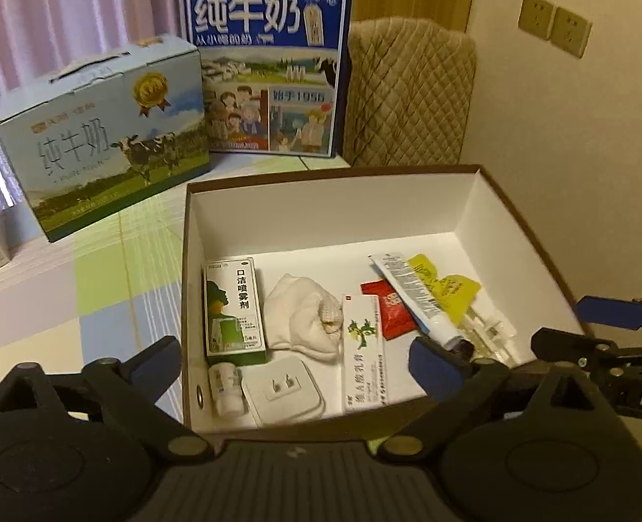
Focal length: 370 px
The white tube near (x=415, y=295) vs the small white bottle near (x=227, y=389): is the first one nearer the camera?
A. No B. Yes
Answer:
A.
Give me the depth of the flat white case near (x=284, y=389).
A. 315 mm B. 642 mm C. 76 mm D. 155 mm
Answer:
A.
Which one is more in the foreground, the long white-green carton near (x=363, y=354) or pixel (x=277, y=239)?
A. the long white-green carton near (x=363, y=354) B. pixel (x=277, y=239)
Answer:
A.
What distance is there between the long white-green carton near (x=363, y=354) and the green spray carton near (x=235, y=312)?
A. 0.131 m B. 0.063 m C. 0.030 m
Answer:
A.
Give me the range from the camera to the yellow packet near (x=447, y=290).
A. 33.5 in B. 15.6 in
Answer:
B.
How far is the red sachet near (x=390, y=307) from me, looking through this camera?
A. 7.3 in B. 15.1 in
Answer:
B.
